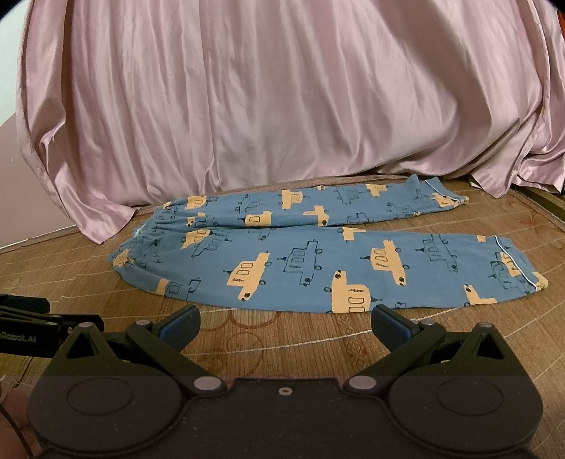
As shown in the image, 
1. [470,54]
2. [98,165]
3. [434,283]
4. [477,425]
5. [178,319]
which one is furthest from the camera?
[98,165]

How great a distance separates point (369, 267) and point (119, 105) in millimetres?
633

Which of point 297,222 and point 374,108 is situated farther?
point 374,108

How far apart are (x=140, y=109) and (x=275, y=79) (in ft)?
1.07

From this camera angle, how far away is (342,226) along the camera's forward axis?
1.378 feet

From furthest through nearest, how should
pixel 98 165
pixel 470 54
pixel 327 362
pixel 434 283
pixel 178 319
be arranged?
1. pixel 98 165
2. pixel 470 54
3. pixel 434 283
4. pixel 327 362
5. pixel 178 319

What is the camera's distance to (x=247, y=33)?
43.2cm

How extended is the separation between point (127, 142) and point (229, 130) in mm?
254

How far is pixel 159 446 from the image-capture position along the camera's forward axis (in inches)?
1.35

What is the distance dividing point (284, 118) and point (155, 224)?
0.36m

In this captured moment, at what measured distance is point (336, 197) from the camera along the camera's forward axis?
0.52 metres

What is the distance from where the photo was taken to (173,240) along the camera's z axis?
1.368 feet

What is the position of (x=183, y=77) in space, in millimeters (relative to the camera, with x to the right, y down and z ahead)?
(-238, -390, 484)

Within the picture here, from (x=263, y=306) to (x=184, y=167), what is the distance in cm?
46.1

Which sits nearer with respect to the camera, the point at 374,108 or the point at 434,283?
the point at 434,283

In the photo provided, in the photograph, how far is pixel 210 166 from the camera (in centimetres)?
58.8

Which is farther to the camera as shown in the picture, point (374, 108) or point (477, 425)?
point (374, 108)

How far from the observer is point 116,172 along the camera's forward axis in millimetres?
532

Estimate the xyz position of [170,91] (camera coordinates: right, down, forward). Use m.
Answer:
(-0.273, -0.363, 0.498)

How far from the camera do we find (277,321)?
10.20 inches

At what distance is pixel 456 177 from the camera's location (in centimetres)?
58.4

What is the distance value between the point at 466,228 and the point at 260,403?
451 millimetres

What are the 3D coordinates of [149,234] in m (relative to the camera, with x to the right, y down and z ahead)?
(-0.253, -0.020, 0.440)
